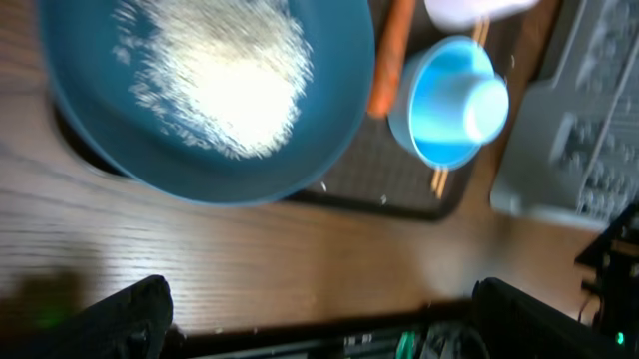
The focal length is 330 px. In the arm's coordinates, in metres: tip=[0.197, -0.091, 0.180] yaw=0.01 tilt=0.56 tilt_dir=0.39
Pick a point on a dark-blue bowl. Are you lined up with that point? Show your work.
Dark-blue bowl: at (203, 178)
Where the gripper would land: (202, 173)
Error right in the picture ≈ 0.000 m
Error up in the picture ≈ -0.004 m
Picture right, in the arm's axes = (cos(yaw), sin(yaw)) = (cos(0.01), sin(0.01)) = (1.000, 0.010)
Picture up, in the arm's axes = (-sin(yaw), cos(yaw)) = (-0.010, 1.000)
Move = error right × picture right + error up × picture up = 0.000 × (1.000, 0.010) + (-0.004) × (-0.010, 1.000) = (0.000, -0.004) m
Goal = tip + move = (0.197, -0.091) + (0.000, -0.004) = (0.197, -0.095) m
Distance to move = √(0.000² + (-0.004)²) = 0.004 m
Lined up (within 0.02 m)? 0.004 < 0.02, so yes
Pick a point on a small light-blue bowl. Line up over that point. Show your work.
Small light-blue bowl: at (455, 55)
Where the gripper would land: (202, 173)
Error right in the picture ≈ 0.231 m
Error up in the picture ≈ 0.095 m
Picture right, in the arm's axes = (cos(yaw), sin(yaw)) = (cos(0.01), sin(0.01)) = (1.000, 0.010)
Picture up, in the arm's axes = (-sin(yaw), cos(yaw)) = (-0.010, 1.000)
Move = error right × picture right + error up × picture up = 0.231 × (1.000, 0.010) + 0.095 × (-0.010, 1.000) = (0.230, 0.097) m
Goal = tip + move = (0.197, -0.091) + (0.230, 0.097) = (0.427, 0.006) m
Distance to move = √(0.230² + 0.097²) = 0.250 m
Lined up before the move (within 0.02 m)? 0.250 ≥ 0.02, so no
